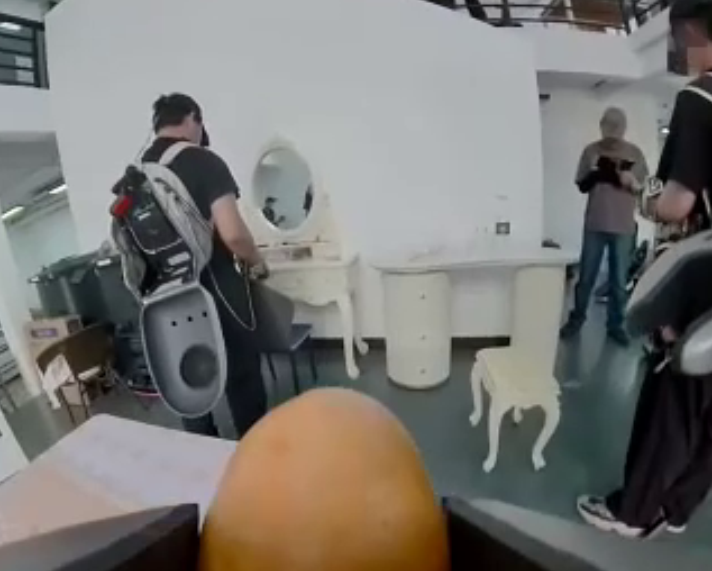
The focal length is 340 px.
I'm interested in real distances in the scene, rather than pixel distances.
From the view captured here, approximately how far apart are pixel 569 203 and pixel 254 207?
353.8cm

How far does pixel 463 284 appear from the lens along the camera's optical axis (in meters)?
2.195

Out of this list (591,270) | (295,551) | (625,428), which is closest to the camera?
(295,551)

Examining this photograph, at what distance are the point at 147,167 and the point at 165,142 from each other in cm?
15.5

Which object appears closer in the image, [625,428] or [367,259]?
[625,428]

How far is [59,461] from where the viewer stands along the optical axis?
0.419m

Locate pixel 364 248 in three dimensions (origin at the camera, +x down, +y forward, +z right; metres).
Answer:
(-0.246, 2.247, 0.060)

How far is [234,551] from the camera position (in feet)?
0.188

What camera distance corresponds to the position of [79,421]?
5.571ft

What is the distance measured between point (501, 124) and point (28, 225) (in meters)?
7.081

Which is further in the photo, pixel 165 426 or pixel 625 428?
pixel 165 426

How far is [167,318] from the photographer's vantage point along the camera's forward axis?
3.476ft

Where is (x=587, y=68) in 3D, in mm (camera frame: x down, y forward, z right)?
(-2381, 3071, 2467)

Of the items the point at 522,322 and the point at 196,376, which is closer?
the point at 196,376

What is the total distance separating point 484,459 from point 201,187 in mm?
1531

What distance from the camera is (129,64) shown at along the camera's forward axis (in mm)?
2099

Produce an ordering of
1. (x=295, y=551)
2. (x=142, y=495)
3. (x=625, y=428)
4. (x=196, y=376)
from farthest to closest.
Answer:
(x=625, y=428) > (x=196, y=376) > (x=142, y=495) > (x=295, y=551)

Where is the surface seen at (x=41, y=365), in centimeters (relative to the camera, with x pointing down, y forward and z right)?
(38.4, 140.5, -175.1)

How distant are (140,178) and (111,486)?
0.918 meters

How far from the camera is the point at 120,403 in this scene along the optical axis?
6.137 feet

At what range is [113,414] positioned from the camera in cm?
174.4

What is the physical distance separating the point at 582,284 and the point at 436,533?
2834 millimetres

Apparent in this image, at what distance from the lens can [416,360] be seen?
5.987 ft
